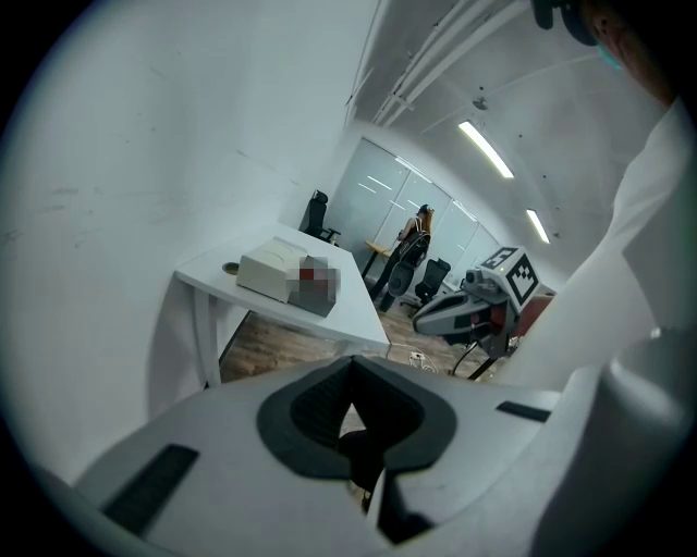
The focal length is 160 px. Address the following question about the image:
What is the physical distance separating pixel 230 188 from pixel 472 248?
13.410 ft

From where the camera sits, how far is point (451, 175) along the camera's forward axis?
2.458 metres

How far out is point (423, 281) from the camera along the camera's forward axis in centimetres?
253.5

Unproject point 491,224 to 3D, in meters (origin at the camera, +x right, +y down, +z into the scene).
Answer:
(3.208, -1.180, 2.910)

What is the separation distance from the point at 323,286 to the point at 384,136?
9.550 ft

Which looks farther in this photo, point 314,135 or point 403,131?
point 403,131

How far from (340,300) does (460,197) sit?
343.5 cm

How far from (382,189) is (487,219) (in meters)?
2.498

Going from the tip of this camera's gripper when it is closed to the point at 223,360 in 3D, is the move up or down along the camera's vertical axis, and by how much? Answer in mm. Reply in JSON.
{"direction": "down", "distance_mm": 441}

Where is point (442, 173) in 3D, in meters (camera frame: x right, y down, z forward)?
(1.692, -1.874, 2.438)

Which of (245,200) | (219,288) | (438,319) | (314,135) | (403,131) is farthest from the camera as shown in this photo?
(403,131)

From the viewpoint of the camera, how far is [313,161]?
1.207m

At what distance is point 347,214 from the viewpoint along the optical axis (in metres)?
2.616

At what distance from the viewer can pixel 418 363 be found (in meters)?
1.505

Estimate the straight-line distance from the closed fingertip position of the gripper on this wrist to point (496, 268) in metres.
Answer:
0.223

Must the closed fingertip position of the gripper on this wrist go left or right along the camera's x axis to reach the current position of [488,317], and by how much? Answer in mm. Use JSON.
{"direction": "right", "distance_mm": 191}

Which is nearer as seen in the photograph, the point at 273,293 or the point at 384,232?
the point at 273,293

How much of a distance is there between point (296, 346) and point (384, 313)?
140.2 cm

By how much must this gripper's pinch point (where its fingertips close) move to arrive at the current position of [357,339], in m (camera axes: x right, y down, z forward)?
(0.016, 0.115, 0.310)

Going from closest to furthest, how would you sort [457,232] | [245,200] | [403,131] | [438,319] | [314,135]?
[438,319]
[245,200]
[314,135]
[403,131]
[457,232]

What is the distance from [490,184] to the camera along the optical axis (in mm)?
2539

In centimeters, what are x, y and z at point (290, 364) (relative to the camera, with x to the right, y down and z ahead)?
(-38.9, 58.7, 98.1)

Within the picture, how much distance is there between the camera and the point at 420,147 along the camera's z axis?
2.228 m

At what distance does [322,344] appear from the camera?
127.7 cm

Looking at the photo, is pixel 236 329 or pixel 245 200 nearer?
pixel 245 200

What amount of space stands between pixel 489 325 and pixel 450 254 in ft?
11.469

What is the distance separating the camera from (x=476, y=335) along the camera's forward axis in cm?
20.7
